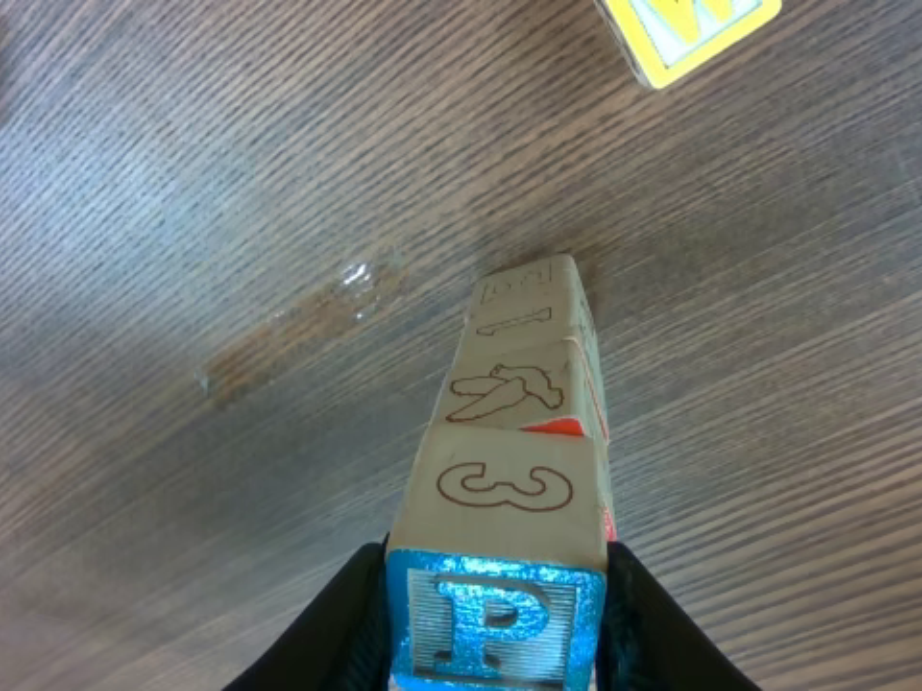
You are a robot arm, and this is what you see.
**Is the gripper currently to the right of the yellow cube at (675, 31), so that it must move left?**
no

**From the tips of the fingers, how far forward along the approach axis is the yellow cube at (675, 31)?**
8 centimetres

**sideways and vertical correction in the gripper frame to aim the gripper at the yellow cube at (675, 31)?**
4 centimetres right; 8 centimetres up

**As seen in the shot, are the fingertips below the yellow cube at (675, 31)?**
yes

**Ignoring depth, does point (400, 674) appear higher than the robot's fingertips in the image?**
no

